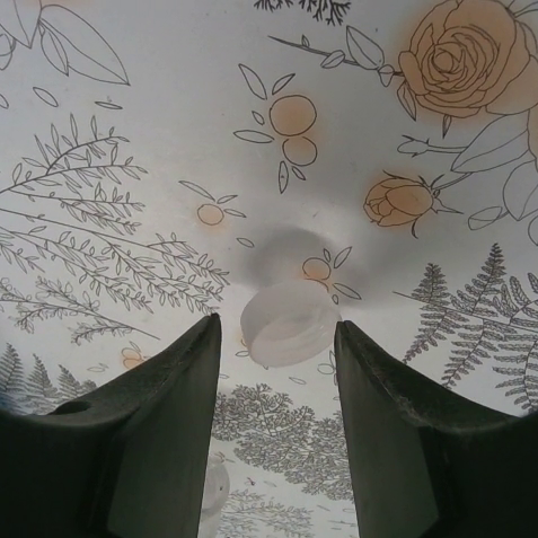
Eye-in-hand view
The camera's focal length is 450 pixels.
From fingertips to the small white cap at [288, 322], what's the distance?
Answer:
approx 5 mm
